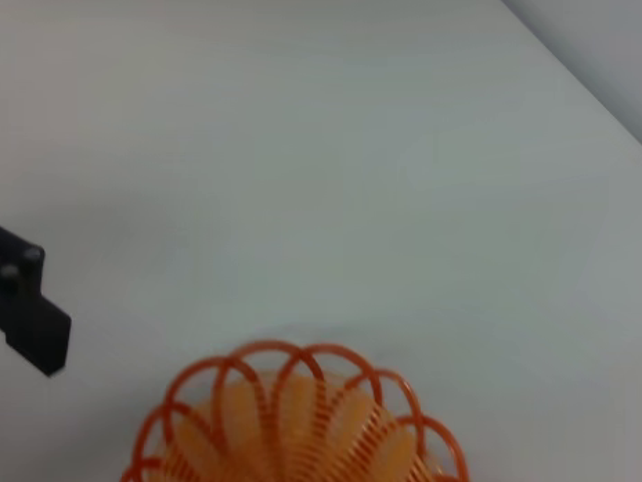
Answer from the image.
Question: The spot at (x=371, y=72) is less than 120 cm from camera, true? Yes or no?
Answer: yes

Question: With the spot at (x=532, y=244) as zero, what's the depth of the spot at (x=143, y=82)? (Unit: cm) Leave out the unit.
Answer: 9.8

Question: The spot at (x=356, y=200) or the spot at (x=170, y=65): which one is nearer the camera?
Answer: spot at (x=356, y=200)

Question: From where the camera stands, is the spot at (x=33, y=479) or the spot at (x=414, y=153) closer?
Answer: spot at (x=33, y=479)

